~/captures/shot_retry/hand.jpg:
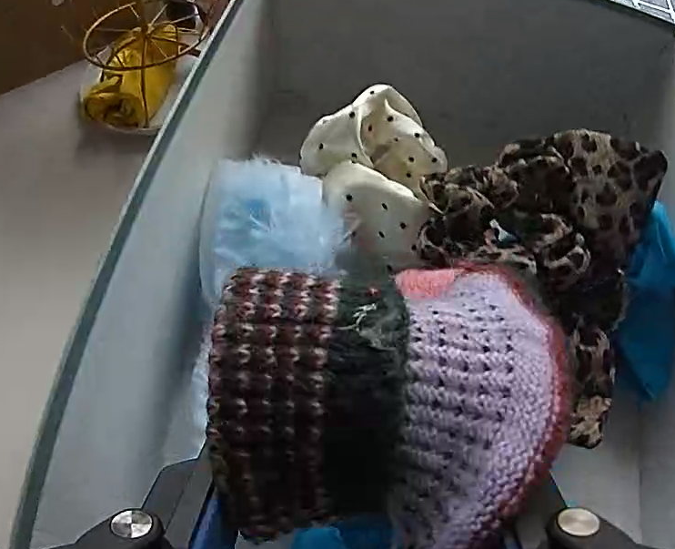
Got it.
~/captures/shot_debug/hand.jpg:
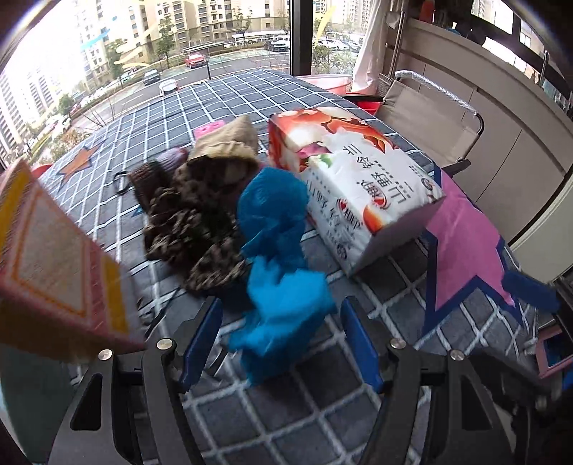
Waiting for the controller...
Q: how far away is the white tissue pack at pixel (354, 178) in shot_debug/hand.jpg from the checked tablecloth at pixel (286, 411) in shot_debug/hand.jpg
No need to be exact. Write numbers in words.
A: sixteen centimetres
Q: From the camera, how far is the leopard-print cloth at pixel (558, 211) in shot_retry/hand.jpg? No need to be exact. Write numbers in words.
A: eighteen centimetres
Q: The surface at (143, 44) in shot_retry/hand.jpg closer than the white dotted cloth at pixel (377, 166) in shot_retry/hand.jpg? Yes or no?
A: no
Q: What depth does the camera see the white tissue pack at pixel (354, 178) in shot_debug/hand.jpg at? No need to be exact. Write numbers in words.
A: thirteen centimetres
